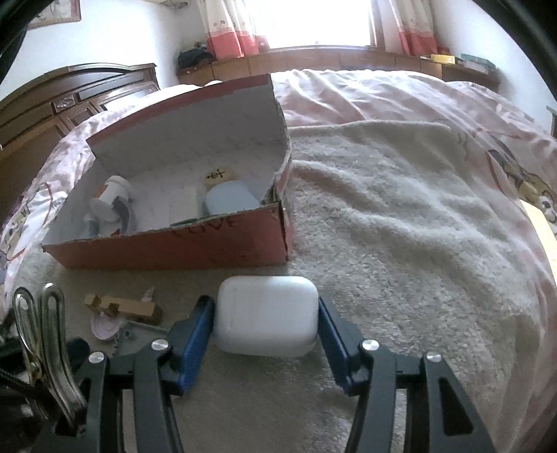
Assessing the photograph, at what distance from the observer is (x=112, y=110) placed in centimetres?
62.6

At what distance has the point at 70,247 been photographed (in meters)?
0.139

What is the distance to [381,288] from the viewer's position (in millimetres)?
130

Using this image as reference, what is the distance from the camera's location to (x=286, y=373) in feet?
0.345

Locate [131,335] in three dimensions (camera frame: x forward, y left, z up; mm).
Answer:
(120, 103, -75)

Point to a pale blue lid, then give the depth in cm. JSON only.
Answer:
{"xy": [232, 201], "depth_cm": 17.7}

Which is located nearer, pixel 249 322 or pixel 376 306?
pixel 249 322

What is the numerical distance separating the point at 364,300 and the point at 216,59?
2649 mm

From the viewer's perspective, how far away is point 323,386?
0.319ft

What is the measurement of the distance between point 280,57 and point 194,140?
221.9 centimetres

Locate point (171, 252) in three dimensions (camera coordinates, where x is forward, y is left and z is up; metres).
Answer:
(0.139, 0.072, -0.017)

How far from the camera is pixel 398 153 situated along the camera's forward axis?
0.226 metres

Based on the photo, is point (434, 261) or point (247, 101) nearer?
point (434, 261)

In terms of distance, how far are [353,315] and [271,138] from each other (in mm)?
209

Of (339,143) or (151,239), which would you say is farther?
(339,143)

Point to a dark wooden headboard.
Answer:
[51, 112]

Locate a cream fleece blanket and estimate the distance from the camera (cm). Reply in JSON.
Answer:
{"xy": [401, 219], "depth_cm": 16.3}

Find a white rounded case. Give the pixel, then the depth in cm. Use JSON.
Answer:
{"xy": [267, 315], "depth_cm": 10.0}

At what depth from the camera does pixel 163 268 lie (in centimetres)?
15.9

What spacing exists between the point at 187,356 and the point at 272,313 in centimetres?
4.5

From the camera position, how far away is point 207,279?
0.152m
